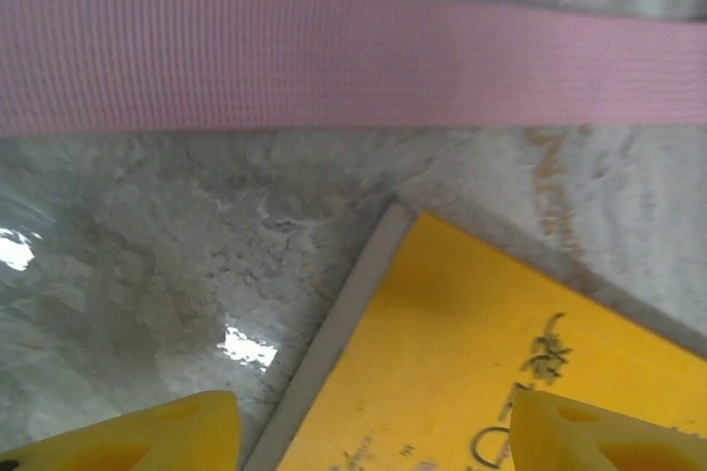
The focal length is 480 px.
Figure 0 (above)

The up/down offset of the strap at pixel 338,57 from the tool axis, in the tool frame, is 6.4 centimeters up.
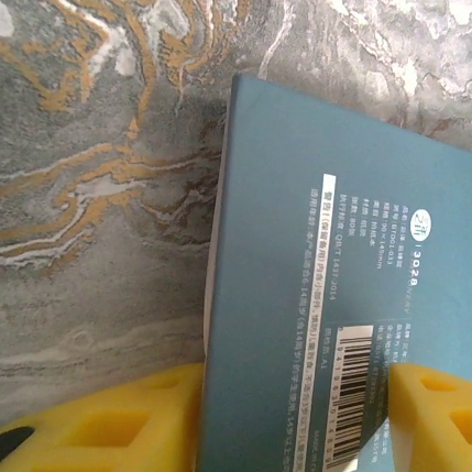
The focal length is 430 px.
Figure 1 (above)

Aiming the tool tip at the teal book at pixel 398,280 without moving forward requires 2.1 centimeters right and 2.2 centimeters up.
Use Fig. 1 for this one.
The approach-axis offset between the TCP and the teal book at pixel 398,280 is 0.9 centimeters.
